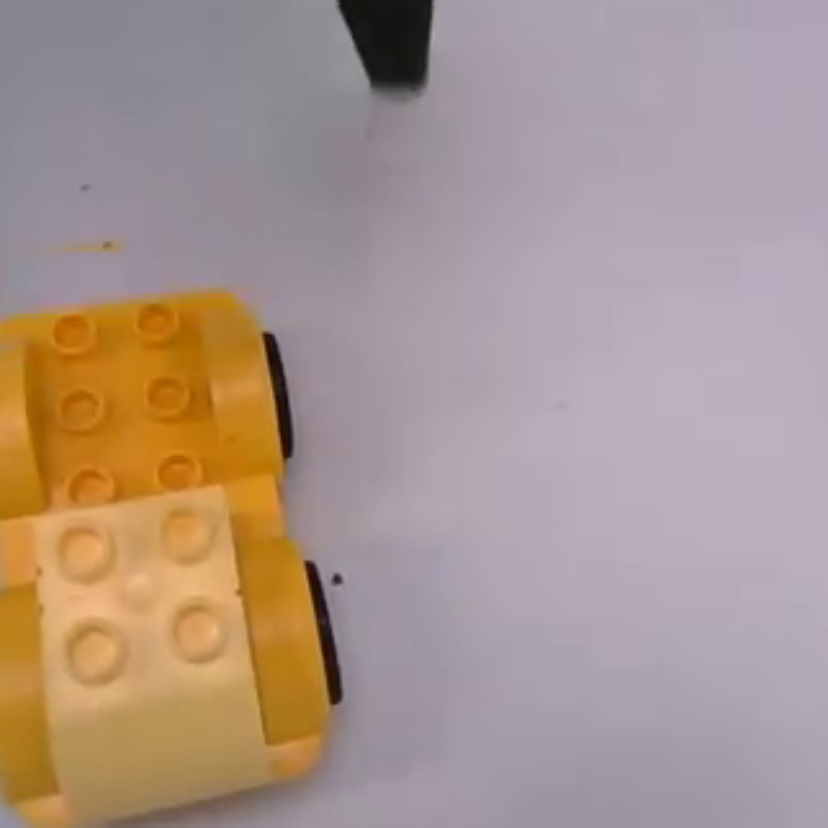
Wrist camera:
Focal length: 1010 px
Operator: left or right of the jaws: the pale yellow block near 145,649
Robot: left
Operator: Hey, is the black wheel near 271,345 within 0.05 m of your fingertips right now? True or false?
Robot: False.
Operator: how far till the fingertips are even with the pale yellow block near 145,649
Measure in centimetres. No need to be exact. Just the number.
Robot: 5
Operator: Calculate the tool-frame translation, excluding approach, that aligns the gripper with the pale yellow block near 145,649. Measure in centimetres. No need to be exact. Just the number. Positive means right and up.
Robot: [-4, -4]
